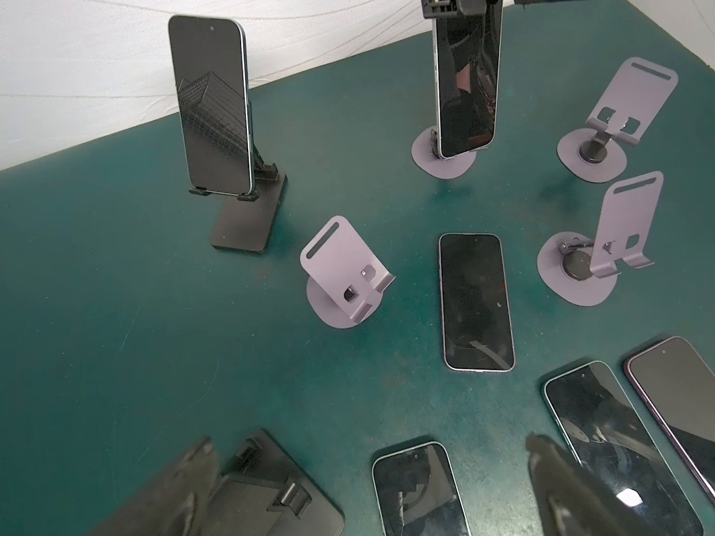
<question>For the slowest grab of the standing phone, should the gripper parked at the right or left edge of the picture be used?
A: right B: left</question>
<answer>B</answer>
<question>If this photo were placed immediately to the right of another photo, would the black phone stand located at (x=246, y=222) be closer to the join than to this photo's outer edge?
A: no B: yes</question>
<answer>B</answer>
